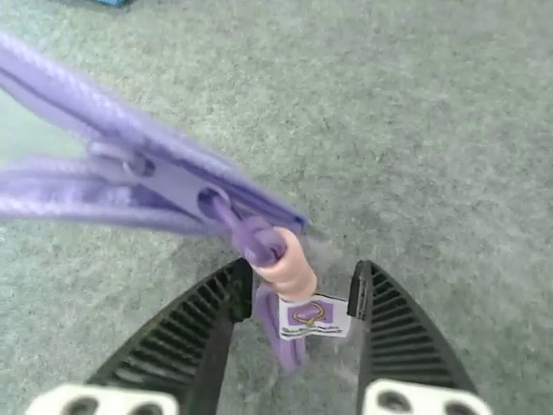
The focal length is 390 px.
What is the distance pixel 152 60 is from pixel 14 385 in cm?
28.7

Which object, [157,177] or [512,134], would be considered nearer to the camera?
[157,177]

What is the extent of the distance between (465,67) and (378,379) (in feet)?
0.959

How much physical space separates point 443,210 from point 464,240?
23mm

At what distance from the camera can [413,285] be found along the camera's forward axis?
0.770 feet

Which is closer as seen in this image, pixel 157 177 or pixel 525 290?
pixel 157 177

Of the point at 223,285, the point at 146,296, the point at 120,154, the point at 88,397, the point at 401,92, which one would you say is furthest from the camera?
the point at 401,92

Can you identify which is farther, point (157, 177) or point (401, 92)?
point (401, 92)

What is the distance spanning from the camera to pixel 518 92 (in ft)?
0.935

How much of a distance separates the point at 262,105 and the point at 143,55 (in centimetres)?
14.4

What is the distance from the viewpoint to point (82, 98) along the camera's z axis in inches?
3.59

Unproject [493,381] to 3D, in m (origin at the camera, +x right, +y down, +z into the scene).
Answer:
(0.110, 0.091, 0.205)

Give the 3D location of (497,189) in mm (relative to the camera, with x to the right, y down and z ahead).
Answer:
(138, -12, 254)

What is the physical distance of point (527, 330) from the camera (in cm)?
21.3

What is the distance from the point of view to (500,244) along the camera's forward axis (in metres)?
0.237

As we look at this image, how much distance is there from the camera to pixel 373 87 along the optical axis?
12.23 inches

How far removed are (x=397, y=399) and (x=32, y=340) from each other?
273mm

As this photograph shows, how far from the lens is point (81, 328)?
0.851 feet

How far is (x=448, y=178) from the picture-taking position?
26.3 cm

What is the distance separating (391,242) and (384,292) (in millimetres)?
144

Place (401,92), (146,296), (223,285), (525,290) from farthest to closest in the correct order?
1. (401,92)
2. (146,296)
3. (525,290)
4. (223,285)

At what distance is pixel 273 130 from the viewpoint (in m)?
0.308

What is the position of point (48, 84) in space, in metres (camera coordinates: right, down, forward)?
(-0.055, -0.029, 0.090)
